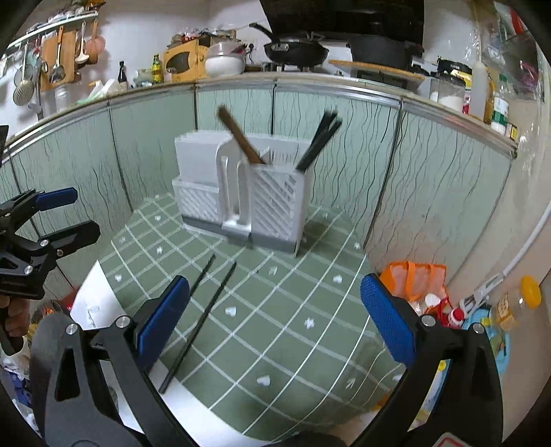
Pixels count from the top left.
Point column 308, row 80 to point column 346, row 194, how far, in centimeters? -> Approximately 42.1cm
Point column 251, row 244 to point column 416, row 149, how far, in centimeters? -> Approximately 54.6cm
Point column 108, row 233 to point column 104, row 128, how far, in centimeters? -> Approximately 44.5cm
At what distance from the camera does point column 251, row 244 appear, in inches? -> Approximately 14.7in
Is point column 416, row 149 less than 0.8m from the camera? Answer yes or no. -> Yes
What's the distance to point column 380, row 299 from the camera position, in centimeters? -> Approximately 9.0cm
